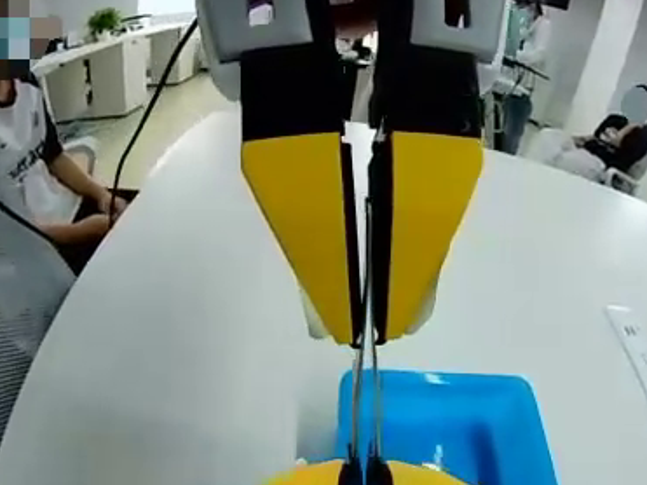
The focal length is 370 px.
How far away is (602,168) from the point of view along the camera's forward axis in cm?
157.9

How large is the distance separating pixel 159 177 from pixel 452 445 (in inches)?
18.00

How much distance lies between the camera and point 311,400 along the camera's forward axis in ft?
0.759

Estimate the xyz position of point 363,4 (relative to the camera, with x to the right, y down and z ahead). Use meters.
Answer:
(0.011, -0.085, 0.110)

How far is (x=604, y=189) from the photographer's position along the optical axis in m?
0.685

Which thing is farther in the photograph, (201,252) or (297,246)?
(201,252)

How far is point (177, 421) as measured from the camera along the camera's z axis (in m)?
0.208

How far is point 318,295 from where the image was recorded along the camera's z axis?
7.8 centimetres

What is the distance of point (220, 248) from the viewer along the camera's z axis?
35.0cm

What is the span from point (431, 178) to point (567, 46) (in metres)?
4.569

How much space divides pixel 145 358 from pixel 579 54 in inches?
184.08

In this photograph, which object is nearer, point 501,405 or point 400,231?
point 400,231

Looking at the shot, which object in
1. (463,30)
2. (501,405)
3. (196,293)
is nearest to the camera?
(463,30)

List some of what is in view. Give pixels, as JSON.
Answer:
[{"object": "tweezers", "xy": [363, 368]}]

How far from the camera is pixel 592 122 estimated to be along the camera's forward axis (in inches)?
117.64

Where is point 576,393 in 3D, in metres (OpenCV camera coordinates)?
(0.217, 0.125, 0.244)

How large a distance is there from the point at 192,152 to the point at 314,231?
50.9cm

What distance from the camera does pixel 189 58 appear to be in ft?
12.090
